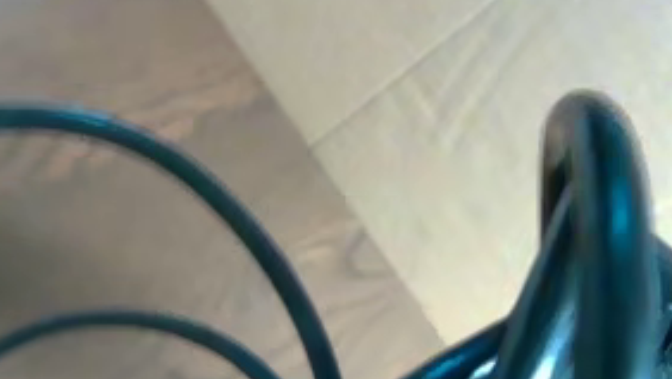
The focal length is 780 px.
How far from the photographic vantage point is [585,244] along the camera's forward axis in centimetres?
7.3

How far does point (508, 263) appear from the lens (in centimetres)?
92.6

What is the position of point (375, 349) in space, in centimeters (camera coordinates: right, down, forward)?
(4.4, 17.8, 84.8)

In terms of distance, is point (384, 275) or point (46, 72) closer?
point (46, 72)

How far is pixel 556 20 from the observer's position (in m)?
0.850

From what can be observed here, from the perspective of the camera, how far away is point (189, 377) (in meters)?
0.627

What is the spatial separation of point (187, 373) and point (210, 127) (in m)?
0.311

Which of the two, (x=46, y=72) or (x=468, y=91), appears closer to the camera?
(x=46, y=72)

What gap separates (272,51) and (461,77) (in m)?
0.239

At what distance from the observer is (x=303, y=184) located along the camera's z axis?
932mm

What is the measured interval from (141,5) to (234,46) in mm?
137

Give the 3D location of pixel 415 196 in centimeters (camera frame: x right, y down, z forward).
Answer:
(9.8, 1.0, 95.2)

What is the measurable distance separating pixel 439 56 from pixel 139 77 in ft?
1.098

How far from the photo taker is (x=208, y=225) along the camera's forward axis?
2.475 ft

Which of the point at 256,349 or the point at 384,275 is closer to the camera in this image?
the point at 256,349

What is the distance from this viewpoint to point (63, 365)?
54.6cm

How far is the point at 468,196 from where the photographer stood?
3.041 feet

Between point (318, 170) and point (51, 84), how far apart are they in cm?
36.2

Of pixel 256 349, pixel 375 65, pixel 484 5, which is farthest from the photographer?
pixel 375 65

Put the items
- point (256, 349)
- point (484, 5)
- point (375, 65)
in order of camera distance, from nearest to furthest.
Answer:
point (256, 349), point (484, 5), point (375, 65)

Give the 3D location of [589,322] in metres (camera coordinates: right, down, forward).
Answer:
(0.023, 0.012, 0.069)

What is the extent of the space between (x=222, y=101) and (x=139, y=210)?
0.238 meters

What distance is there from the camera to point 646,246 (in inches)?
2.82
